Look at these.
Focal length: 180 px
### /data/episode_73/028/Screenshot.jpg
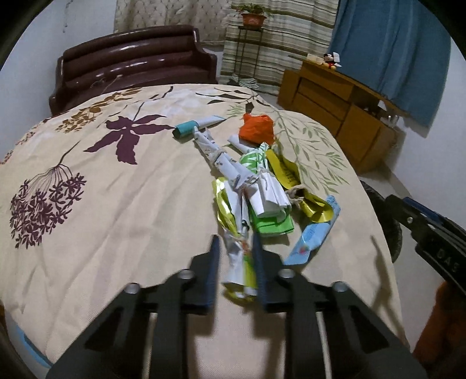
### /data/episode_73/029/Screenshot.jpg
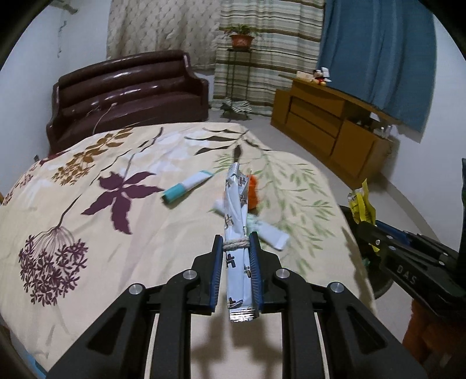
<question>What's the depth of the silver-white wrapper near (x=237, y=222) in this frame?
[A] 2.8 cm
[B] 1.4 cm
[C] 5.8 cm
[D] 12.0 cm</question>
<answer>D</answer>
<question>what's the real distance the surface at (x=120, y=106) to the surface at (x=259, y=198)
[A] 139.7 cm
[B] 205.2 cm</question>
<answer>B</answer>
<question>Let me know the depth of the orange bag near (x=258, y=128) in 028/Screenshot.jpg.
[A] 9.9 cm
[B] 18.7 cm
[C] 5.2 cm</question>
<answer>B</answer>
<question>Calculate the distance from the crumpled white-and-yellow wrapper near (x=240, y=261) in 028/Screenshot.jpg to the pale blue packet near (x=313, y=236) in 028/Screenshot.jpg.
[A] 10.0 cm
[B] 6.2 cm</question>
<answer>B</answer>
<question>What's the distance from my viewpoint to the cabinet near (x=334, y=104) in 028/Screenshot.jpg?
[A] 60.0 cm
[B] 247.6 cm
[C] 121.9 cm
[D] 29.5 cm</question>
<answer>C</answer>
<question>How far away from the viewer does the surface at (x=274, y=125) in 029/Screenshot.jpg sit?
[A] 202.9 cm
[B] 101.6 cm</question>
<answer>A</answer>
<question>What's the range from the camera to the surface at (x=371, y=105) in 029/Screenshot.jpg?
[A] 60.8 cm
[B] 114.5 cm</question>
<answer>B</answer>
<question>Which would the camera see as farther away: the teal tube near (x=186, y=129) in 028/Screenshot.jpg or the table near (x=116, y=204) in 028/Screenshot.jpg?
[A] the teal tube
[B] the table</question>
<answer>A</answer>
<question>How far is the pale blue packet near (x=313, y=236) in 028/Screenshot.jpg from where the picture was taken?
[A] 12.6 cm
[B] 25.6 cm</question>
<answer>A</answer>
